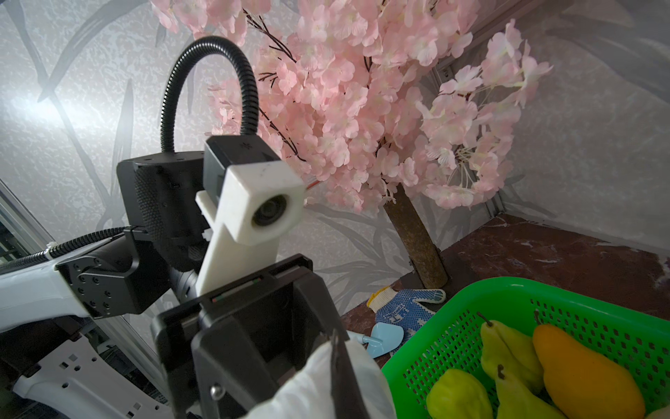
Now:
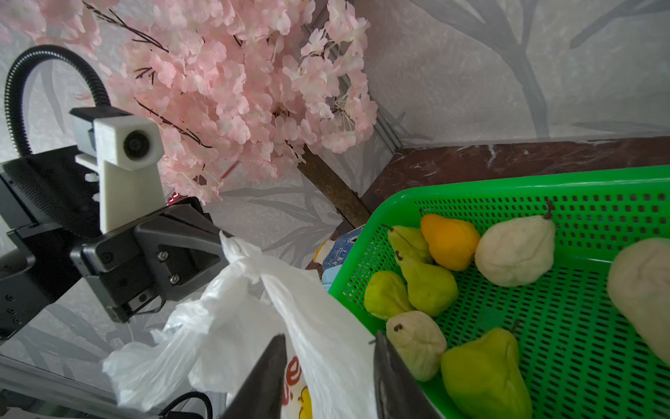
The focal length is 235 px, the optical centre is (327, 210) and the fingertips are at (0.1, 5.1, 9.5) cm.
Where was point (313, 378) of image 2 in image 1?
out of view
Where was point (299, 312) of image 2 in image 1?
out of view
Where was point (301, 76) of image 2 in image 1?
[437, 116]
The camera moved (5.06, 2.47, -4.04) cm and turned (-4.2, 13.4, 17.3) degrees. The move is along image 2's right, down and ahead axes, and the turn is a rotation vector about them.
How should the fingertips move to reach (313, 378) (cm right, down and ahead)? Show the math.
In image 1: out of view, so can't triangulate
Depth ≈ 12.4 cm
Right of the camera ≈ -0.7 cm
Down from the camera ≈ 8.3 cm
Offset = (right, down, depth) - fingertips = (-0.7, 8.3, 12.4) - (0.1, 5.1, 9.5) = (-0.8, 3.2, 2.9) cm
Would closing now pinch that exact spot? no
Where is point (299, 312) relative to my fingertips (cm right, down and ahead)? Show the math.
In image 1: out of view, so can't triangulate
Depth ≈ 13.5 cm
Right of the camera ≈ -1.6 cm
Down from the camera ≈ 5.4 cm
Offset = (right, down, depth) - fingertips = (-1.6, 5.4, 13.5) - (0.1, 5.1, 9.5) = (-1.7, 0.3, 4.0) cm
Would closing now pinch that exact spot? no
